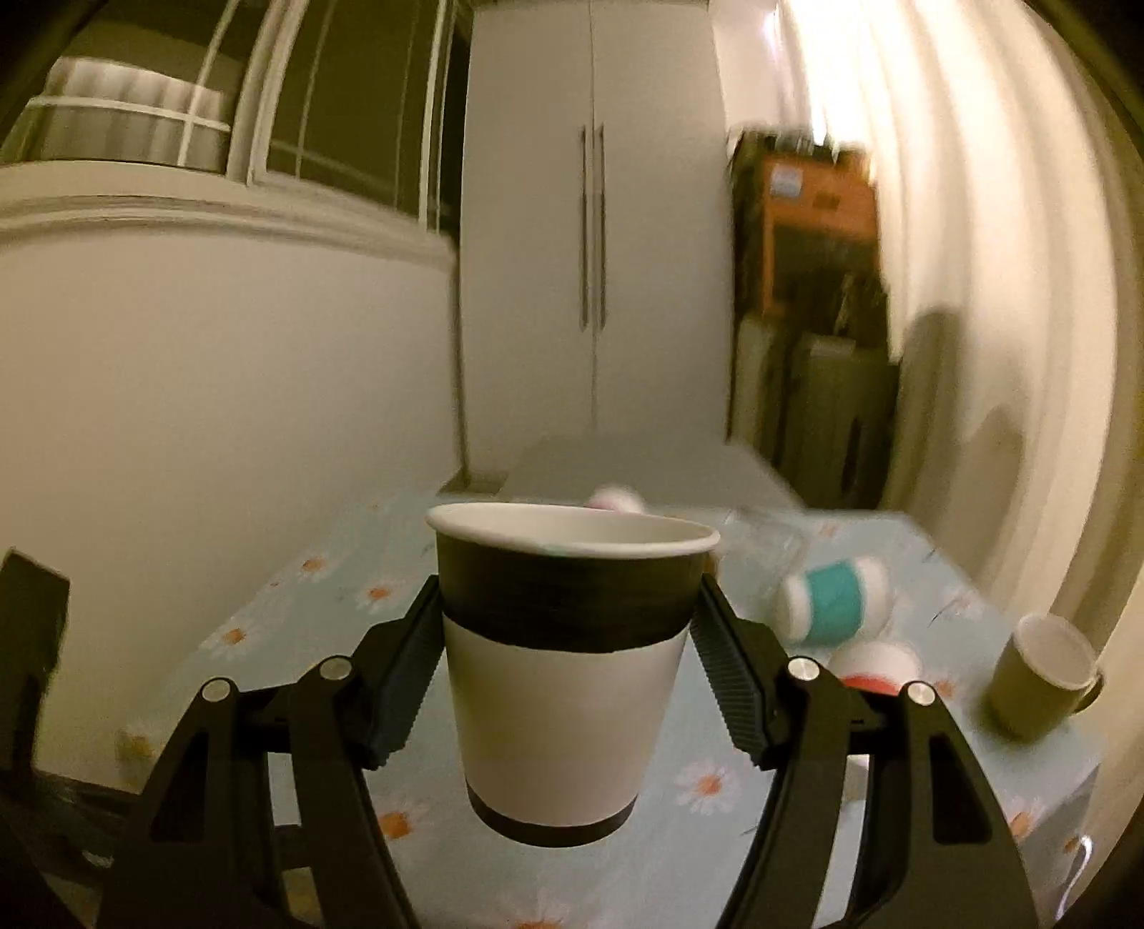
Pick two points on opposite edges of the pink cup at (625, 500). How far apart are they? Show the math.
Physical size ≈ 5.4 cm
Edge pixels: (592, 495), (644, 504)
Size in the image = sqrt((644 - 592)^2 + (504 - 495)^2) = 53 px
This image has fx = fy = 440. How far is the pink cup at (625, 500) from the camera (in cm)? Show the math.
Distance from the camera = focal length * physical size / size in the image = 440 * 5.4 / 53 = 44.8 cm
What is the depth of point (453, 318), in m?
1.55
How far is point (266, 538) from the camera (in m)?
0.70
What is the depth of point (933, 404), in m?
0.78
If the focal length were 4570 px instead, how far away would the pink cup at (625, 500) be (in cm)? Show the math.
Distance from the camera = focal length * physical size / size in the image = 4570 * 5.4 / 53 = 465.6 cm
